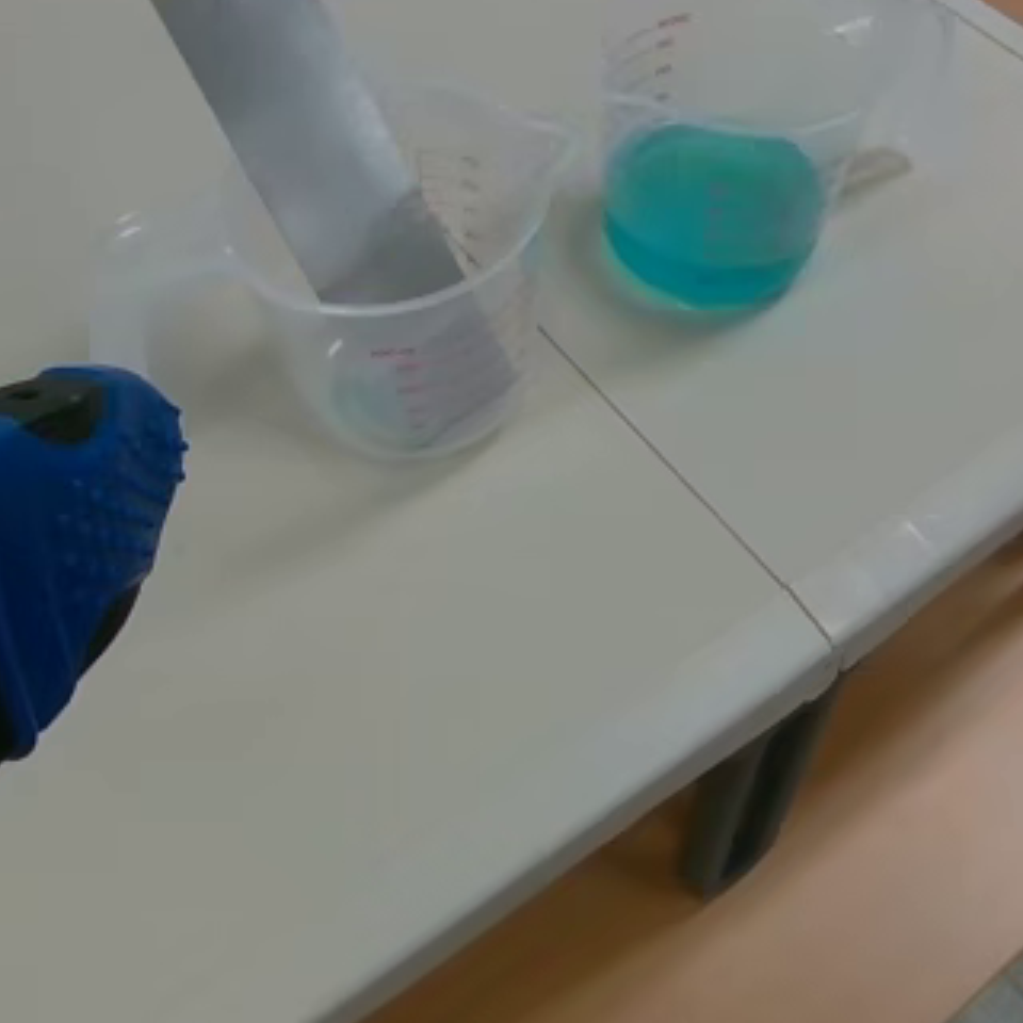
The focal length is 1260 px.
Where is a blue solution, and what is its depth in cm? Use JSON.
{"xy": [717, 209], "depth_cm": 40.4}
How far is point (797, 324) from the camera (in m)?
0.432
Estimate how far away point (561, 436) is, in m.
0.401
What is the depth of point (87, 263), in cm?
44.2
